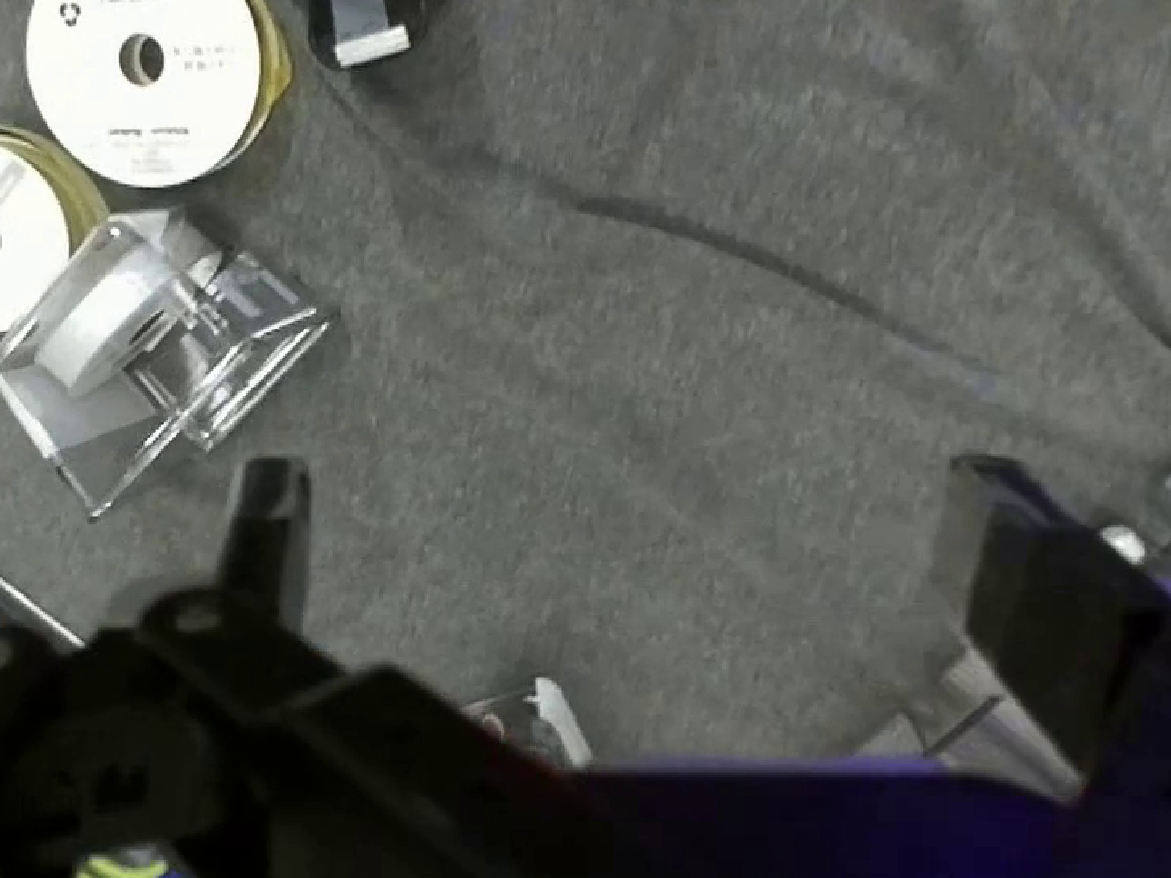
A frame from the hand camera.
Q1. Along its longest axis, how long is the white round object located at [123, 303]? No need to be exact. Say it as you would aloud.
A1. sixty-one millimetres

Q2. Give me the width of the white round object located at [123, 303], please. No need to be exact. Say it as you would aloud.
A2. thirty-nine millimetres

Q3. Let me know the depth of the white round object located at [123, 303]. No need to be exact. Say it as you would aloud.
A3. four hundred thirty-eight millimetres

